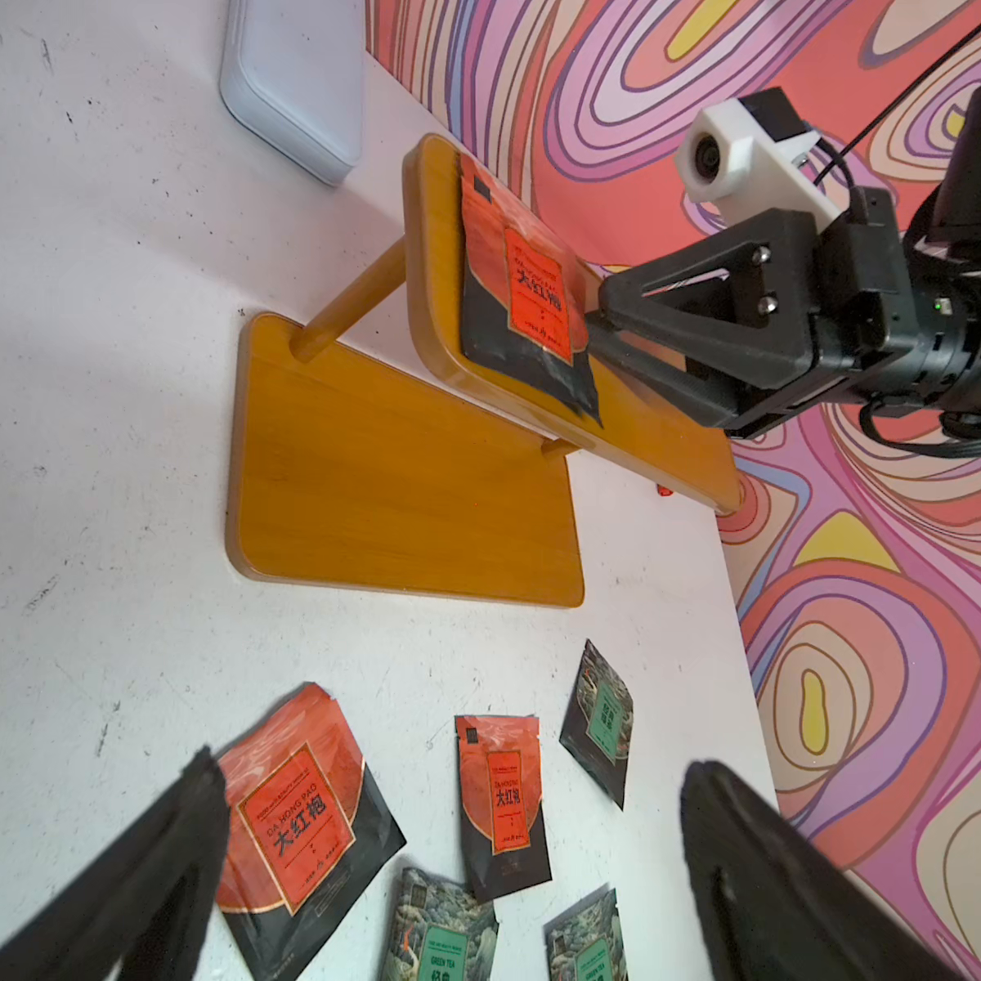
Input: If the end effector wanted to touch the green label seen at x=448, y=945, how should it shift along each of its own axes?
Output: left 0.3cm, down 22.8cm, forward 8.4cm
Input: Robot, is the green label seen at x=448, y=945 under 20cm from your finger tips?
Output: nope
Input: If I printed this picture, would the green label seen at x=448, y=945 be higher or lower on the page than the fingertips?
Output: lower
